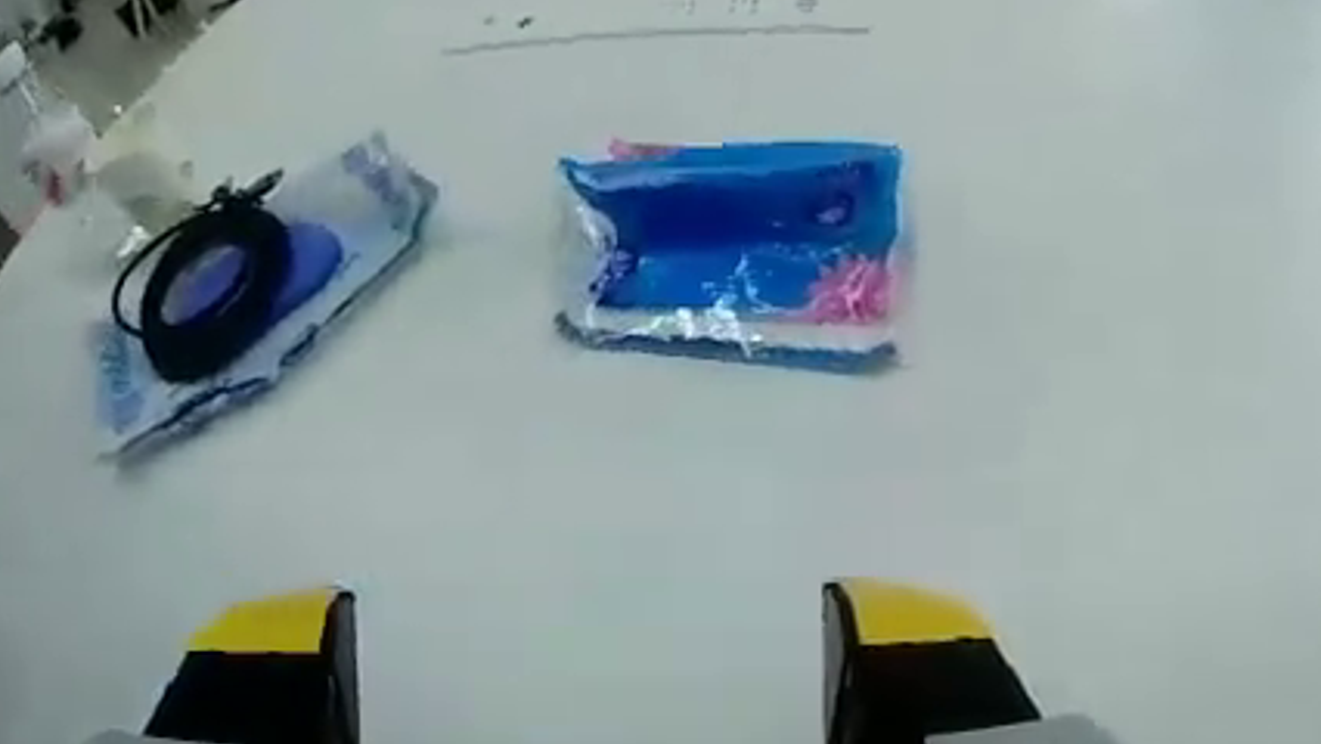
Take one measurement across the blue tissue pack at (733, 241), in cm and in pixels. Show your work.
Real span ~ 7.9 cm
Endpoints: (733, 144), (733, 358)
Apparent span = 358 - 144 = 214 px
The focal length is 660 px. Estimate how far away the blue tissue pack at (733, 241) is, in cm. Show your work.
Distance from the camera = focal length * real span / apparent span = 660 * 7.9 / 214 = 24.4 cm
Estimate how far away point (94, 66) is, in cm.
352.4
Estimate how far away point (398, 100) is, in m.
0.41
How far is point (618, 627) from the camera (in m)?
0.18
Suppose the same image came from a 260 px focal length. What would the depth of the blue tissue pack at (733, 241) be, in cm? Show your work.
Distance from the camera = focal length * real span / apparent span = 260 * 7.9 / 214 = 9.6 cm
